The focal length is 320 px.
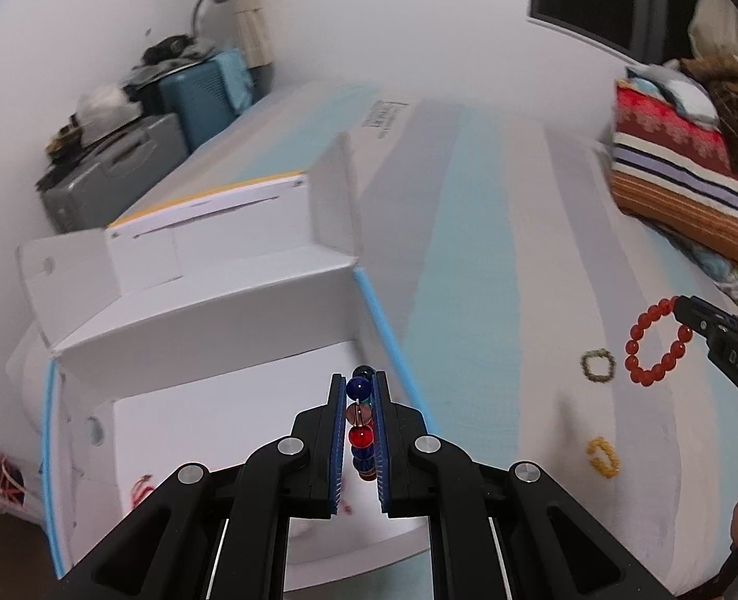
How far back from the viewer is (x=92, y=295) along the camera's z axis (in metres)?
0.317

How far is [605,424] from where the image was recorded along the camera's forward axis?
299mm

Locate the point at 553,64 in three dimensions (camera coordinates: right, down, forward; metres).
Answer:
(0.651, -0.821, 0.757)

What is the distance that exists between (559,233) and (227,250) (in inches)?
23.95

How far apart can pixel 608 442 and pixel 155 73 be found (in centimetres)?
134.5

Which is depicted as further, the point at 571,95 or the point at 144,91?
the point at 571,95

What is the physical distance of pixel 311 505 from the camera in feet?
0.202

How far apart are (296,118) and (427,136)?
0.406 m

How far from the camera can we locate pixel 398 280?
0.446 metres

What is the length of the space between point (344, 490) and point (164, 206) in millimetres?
457

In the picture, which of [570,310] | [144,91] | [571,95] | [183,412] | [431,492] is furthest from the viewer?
[571,95]

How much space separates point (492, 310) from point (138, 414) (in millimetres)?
473

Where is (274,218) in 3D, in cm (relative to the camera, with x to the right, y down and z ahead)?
(-14.4, -12.5, 46.8)

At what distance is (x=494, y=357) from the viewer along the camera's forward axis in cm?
36.4

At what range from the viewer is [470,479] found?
62mm

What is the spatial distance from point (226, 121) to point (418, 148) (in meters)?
0.701

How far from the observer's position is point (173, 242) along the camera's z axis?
1.388 feet

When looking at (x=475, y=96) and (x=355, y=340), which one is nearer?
(x=355, y=340)

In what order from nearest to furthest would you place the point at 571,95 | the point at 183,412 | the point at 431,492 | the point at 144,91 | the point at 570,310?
1. the point at 431,492
2. the point at 183,412
3. the point at 570,310
4. the point at 144,91
5. the point at 571,95

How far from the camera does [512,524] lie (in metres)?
0.054

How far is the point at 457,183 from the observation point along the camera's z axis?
654 millimetres

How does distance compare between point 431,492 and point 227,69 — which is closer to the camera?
point 431,492

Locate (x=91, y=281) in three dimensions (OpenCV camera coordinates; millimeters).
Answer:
(-377, -29, 319)
